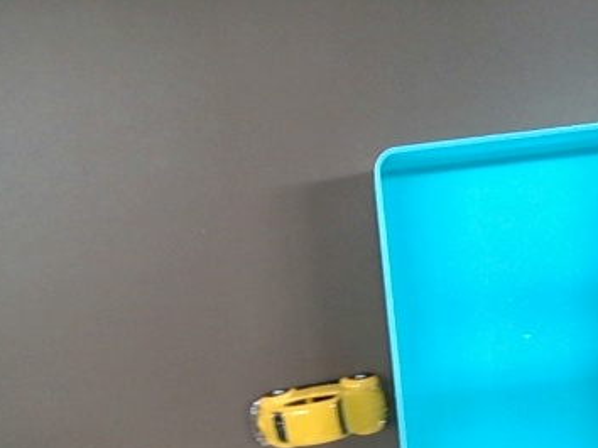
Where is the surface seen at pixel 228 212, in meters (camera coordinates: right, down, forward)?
(-0.057, -0.008, 0.532)

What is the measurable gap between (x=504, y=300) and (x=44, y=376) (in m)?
0.39

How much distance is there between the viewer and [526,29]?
1.723 ft

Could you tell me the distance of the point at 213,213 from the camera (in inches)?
20.95

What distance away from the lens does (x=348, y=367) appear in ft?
1.76

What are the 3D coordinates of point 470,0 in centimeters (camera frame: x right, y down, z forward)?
(13.2, -17.0, 52.5)

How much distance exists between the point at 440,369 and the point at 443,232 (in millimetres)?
113

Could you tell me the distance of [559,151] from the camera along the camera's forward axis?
1.719 ft

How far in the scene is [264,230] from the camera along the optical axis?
0.53m

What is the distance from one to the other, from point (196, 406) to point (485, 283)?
260 millimetres

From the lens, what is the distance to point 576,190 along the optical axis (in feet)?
1.73

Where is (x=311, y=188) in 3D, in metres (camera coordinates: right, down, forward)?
(0.010, -0.027, 0.531)

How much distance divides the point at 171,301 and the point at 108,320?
55mm

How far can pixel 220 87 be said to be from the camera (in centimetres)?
52.9

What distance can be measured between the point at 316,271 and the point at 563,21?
0.890 ft

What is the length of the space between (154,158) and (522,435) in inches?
14.98

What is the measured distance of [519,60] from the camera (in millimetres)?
526

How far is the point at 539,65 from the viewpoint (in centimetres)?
52.6
